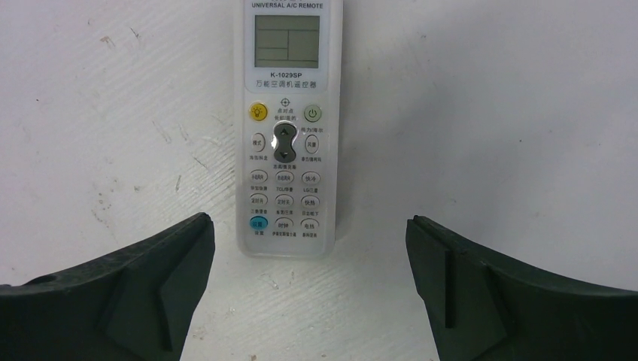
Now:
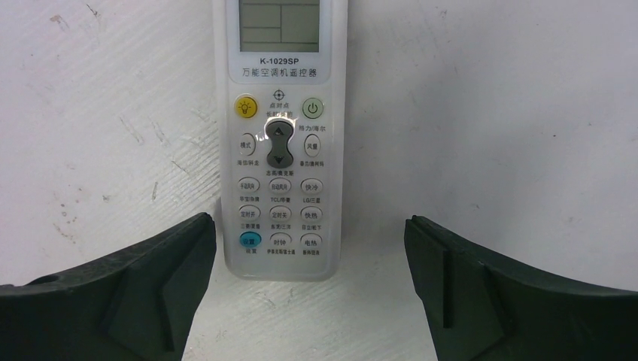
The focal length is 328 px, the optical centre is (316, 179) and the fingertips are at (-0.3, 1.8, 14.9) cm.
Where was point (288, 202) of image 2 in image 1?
[291, 192]
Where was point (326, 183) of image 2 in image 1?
[323, 176]
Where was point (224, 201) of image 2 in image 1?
[237, 190]
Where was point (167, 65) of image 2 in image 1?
[193, 78]
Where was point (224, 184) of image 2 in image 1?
[238, 176]
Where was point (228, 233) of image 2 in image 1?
[240, 217]
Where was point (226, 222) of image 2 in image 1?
[239, 208]
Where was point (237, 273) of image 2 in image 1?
[246, 252]
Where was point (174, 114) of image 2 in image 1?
[198, 118]
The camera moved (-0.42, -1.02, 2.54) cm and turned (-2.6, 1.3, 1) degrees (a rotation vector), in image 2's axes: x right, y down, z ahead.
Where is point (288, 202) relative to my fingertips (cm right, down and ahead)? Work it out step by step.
Same point in image 1: (291, 192)
Lens distortion: small
With the camera's turn undone = (291, 192) rotated by (2.6, -1.3, -1) degrees = (284, 178)
Parallax in y = 178 - 202 = -24 px
Pixels from centre = 178 - 179 = -1 px
Depth = (focal length * move down - pixels from centre * move ahead) / parallax = (328 * (-1.02) - (-1) * 2.54) / (-24) = (-334.56 - (-2.54)) / (-24) = -332.02 / (-24) = 13.8 cm
Right of the camera = (x - centre x) * depth / focal length = (288 - 316) * 13.8 / 328 = -1.2 cm
Down from the camera = (y - centre y) * depth / focal length = (202 - 179) * 13.8 / 328 = 1.0 cm
From the fingertips = (right, down, depth) - fingertips = (-1.2, 1.0, 13.8) - (-0.3, 1.8, 14.9) = (-0.9, -0.8, -1.1) cm
Is that point where the fingertips would close? maybe
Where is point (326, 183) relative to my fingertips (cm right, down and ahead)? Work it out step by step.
Same point in image 1: (323, 176)
Lens distortion: small
With the camera's turn undone = (323, 176) rotated by (2.6, -1.3, -1) degrees = (315, 161)
Parallax in y = 161 - 183 = -22 px
Pixels from centre = 161 - 179 = -18 px
Depth = (focal length * move down - pixels from centre * move ahead) / parallax = (328 * (-1.02) - (-18) * 2.54) / (-22) = (-334.56 - (-45.72)) / (-22) = -288.84 / (-22) = 13.1 cm
Right of the camera = (x - centre x) * depth / focal length = (326 - 316) * 13.1 / 328 = 0.4 cm
Down from the camera = (y - centre y) * depth / focal length = (183 - 179) * 13.1 / 328 = 0.2 cm
From the fingertips = (right, down, depth) - fingertips = (0.4, 0.2, 13.1) - (-0.3, 1.8, 14.9) = (0.7, -1.6, -1.8) cm
Is that point where the fingertips would close? no
